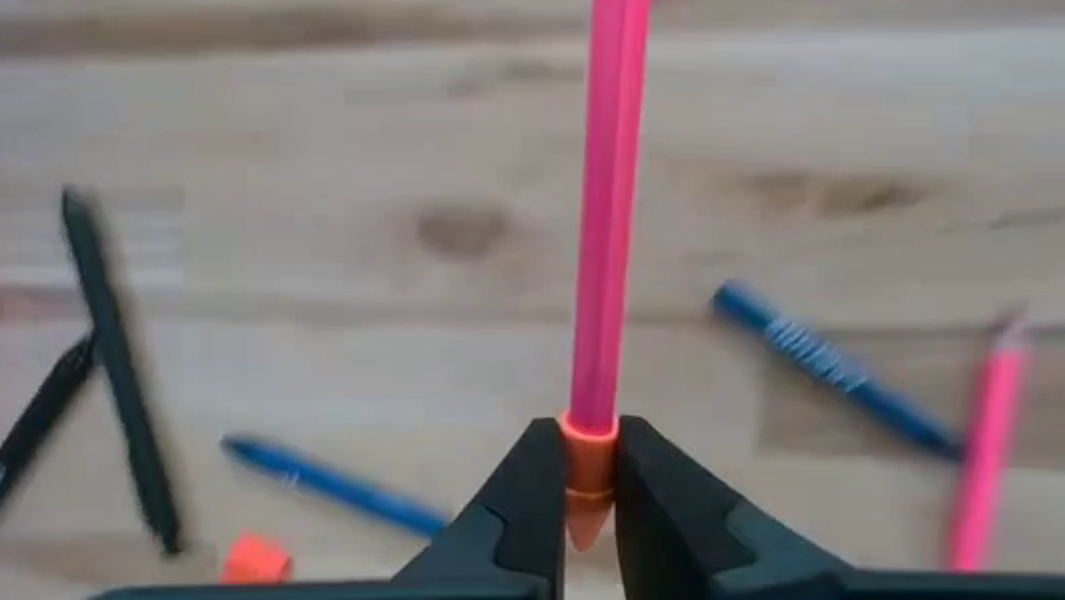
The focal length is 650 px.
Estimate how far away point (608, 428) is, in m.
0.099
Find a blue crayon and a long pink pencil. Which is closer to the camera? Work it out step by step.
Blue crayon: pixel (821, 358), depth ≈ 19.9 cm
Long pink pencil: pixel (610, 85), depth ≈ 8.1 cm
Compare the depths: 8.1 < 19.9
Closer: long pink pencil
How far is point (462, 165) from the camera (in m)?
0.221
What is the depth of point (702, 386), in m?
0.207
